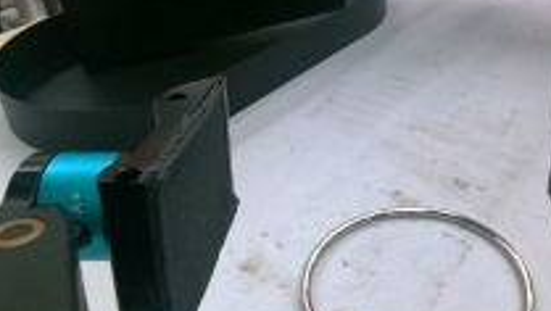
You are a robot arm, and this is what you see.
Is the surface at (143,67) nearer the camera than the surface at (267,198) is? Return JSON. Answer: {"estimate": false}
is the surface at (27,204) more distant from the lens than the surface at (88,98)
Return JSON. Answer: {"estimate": false}
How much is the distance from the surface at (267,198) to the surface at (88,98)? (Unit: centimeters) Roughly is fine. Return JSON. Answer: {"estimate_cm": 15}
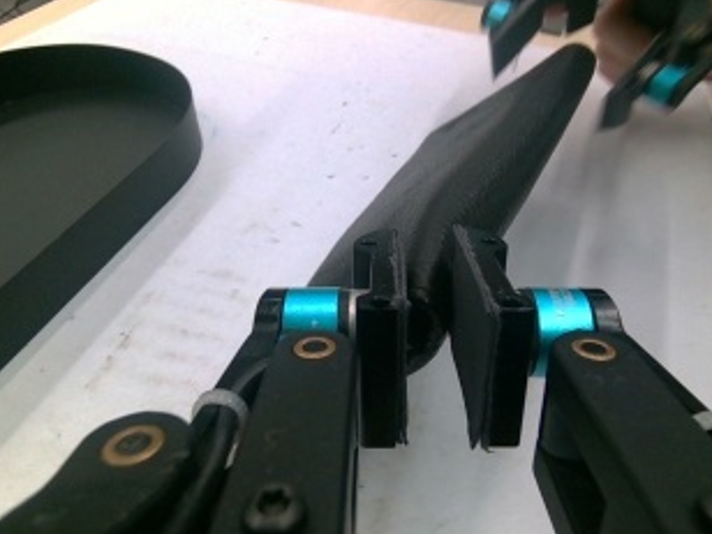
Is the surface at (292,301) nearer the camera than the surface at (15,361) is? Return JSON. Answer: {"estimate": true}
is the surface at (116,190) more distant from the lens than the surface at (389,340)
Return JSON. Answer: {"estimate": true}
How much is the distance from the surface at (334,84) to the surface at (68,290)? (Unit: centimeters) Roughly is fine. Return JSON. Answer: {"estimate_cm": 22}
